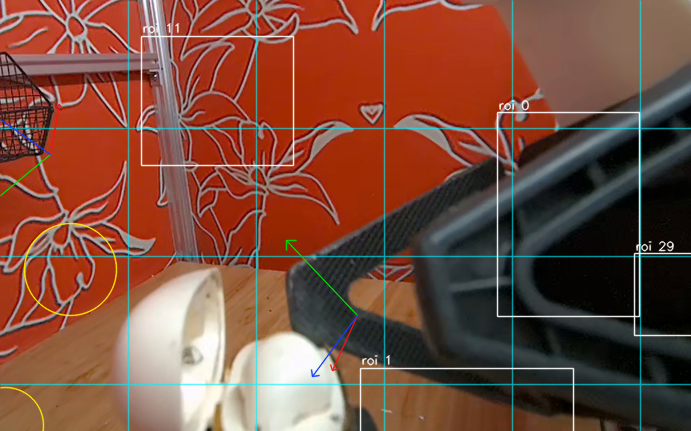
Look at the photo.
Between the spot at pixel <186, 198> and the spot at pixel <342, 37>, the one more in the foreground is the spot at pixel <342, 37>.
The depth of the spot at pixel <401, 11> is 74.2 centimetres.
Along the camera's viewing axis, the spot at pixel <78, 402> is 53.3 centimetres out.
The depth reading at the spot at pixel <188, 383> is 7.2 centimetres.
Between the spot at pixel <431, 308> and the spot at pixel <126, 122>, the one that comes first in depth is the spot at pixel <431, 308>.
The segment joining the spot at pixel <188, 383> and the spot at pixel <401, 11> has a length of 75.4 centimetres.
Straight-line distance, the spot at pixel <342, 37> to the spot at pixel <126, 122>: 44.0 centimetres.
